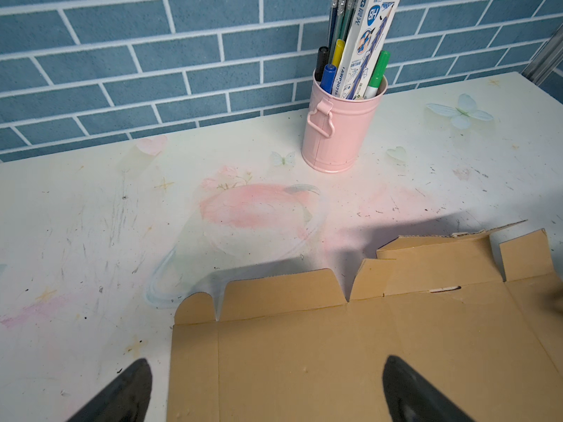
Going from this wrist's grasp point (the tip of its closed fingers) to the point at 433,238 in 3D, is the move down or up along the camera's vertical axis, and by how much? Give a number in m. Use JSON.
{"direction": "up", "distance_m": 0.023}

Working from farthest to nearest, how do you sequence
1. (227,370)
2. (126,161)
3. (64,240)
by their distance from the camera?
1. (126,161)
2. (64,240)
3. (227,370)

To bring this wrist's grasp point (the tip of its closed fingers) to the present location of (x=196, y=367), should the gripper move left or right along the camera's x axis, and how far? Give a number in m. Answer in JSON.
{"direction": "left", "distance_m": 0.085}

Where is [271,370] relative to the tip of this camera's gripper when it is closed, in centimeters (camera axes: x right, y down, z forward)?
(-0.4, 10.2, 15.2)

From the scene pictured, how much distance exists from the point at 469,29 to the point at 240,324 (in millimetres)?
639

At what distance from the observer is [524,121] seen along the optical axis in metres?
0.505

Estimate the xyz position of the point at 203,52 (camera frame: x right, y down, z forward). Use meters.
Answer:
(-0.123, -0.227, 0.377)

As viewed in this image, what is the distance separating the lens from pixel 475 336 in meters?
0.276

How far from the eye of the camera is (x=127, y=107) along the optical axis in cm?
39.8

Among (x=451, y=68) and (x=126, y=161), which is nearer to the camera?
(x=126, y=161)

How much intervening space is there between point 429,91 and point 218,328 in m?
0.603

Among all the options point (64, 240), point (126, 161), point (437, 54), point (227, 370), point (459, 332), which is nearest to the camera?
point (227, 370)

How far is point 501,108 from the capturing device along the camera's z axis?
52.5 centimetres

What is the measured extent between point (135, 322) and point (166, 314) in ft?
0.117

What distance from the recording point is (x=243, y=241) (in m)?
0.325

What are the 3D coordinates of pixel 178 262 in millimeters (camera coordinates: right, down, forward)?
(-139, 65, 302)

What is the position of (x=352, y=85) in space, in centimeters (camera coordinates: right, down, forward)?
(9.1, -15.2, 33.4)

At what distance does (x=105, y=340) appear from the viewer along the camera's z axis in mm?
246

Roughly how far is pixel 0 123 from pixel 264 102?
429 millimetres

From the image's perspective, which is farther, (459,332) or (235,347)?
(459,332)

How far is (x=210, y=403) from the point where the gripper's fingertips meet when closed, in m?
0.192

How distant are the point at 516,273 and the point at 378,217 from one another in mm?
177

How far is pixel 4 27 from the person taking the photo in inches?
11.29

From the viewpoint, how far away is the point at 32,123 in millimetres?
367

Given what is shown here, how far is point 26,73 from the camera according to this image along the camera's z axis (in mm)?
322

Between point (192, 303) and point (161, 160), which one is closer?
point (192, 303)

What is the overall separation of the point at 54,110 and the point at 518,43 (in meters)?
0.898
